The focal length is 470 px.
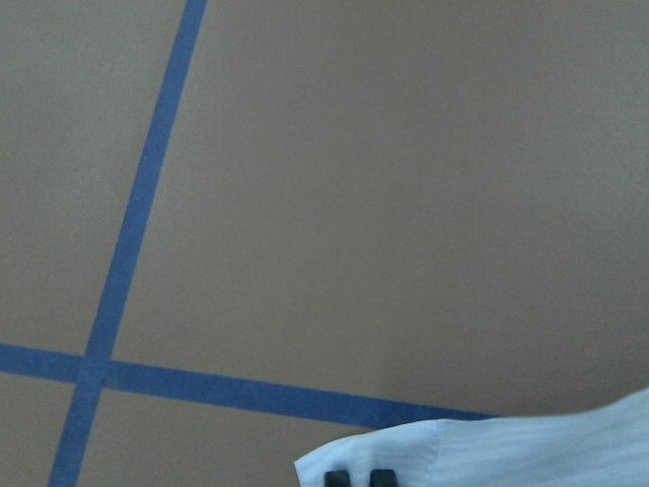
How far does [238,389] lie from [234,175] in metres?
0.08

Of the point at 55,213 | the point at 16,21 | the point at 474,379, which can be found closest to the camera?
the point at 474,379

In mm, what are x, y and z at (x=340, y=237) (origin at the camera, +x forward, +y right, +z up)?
(182, 6, 3)

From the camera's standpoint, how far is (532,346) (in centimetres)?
16.5

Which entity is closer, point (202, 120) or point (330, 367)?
point (330, 367)

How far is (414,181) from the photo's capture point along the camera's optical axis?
7.40 inches

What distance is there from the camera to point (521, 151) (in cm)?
18.9

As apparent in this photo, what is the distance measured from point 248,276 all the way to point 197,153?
0.193 feet

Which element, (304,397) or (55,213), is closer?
(304,397)

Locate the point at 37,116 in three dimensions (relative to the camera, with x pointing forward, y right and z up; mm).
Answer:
(209, -128, 58)

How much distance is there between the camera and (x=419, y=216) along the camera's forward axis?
0.600 ft

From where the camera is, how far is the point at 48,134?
20.5 centimetres

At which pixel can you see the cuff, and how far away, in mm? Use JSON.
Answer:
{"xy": [488, 451], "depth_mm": 151}

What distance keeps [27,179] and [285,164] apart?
0.359ft

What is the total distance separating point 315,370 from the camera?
167 millimetres

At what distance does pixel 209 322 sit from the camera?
0.17 m

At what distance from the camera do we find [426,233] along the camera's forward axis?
0.18 metres

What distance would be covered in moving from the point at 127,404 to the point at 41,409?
3.2cm
